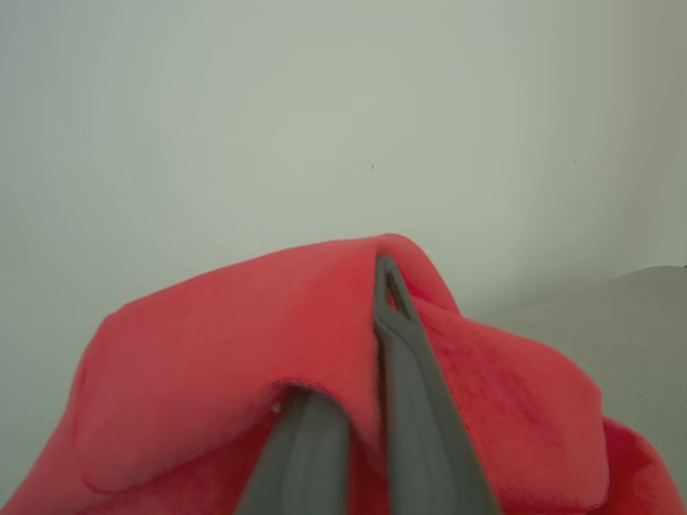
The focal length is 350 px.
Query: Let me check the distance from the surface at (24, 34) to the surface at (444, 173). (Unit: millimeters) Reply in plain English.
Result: The surface at (24, 34) and the surface at (444, 173) are 539 mm apart.
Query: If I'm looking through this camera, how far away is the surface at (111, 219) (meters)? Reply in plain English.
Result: The surface at (111, 219) sits 0.42 m from the camera.
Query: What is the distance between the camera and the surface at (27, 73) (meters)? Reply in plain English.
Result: From where the picture was taken, the surface at (27, 73) is about 0.36 m away.
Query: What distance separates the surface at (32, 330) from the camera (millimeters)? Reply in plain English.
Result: The surface at (32, 330) lies at roughly 419 mm from the camera.
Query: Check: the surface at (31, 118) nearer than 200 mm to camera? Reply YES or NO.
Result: NO
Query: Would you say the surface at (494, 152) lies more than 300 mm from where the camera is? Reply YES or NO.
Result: YES
